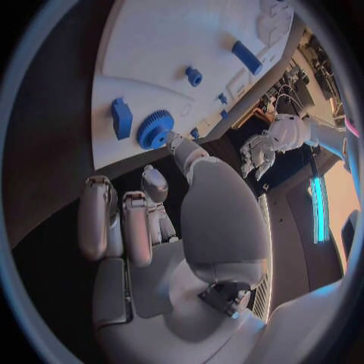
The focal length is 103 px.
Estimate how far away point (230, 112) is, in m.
0.347
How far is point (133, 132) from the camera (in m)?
0.123
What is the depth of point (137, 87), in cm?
7.7
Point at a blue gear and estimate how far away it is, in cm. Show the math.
Pixel: (154, 127)
Opposite edges: (140, 146), (170, 115)
Apparent size = √((170 - 140)² + (146 - 115)²) = 43 px
True size ≈ 5.5 cm
Distance from the camera = focal length · true size / apparent size = 103 · 5.5 / 43 = 13.2 cm
